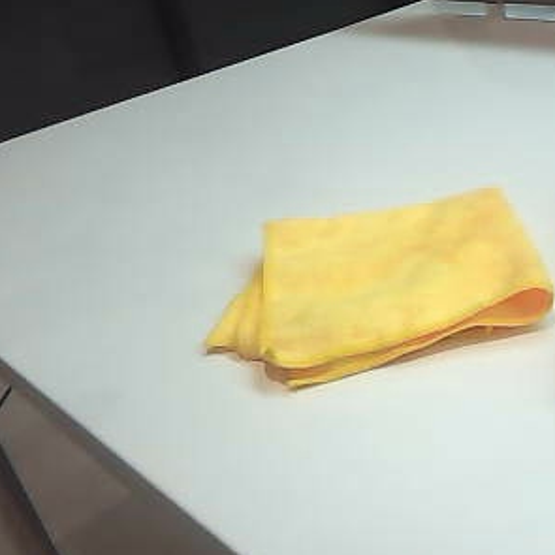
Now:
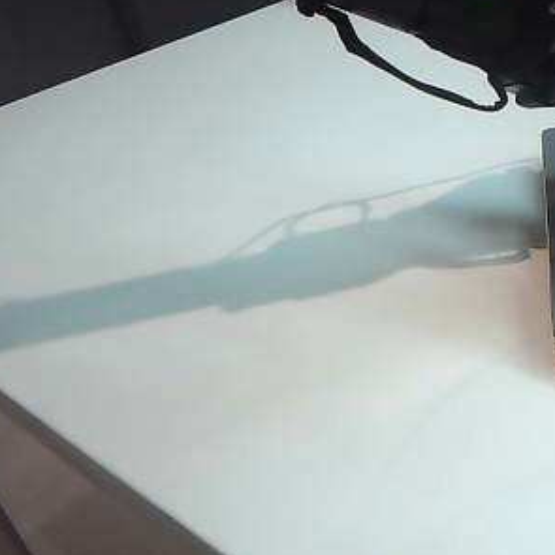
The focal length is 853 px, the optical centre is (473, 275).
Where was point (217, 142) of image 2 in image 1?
[271, 168]
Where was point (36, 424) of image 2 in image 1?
[91, 438]
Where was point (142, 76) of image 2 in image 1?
[199, 99]
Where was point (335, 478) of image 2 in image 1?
[381, 510]
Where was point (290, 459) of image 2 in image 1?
[337, 488]
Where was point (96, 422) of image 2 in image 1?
[149, 439]
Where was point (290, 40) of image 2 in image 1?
[344, 70]
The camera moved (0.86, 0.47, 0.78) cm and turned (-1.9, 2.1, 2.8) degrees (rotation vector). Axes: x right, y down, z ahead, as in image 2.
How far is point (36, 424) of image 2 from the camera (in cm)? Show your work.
Same point in image 1: (91, 438)
Lens distortion: small
Corrected for the turn = (91, 438) rotated by (1.9, -2.1, -2.8) degrees = (63, 431)
Parallax in x = 63 − 36 = 27 px
Pixels from centre = 63 − 473 = -410 px
Depth = (focal length × move right − pixels from centre × move ahead) ÷ parallax = (853 × 0.86 − (-410) × 0.78) ÷ 27 = (733.58 − (-319.8)) ÷ 27 = 1053.38 ÷ 27 = 39.0 cm
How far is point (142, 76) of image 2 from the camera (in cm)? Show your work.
Same point in image 1: (199, 99)
Lens distortion: small
Corrected for the turn = (199, 99) rotated by (1.9, -2.1, -2.8) degrees = (153, 82)
Parallax in x = 153 − 142 = 11 px
Pixels from centre = 153 − 473 = -320 px
Depth = (focal length × move right − pixels from centre × move ahead) ÷ parallax = (853 × 0.86 − (-320) × 0.78) ÷ 11 = (733.58 − (-249.6)) ÷ 11 = 983.18 ÷ 11 = 89.4 cm
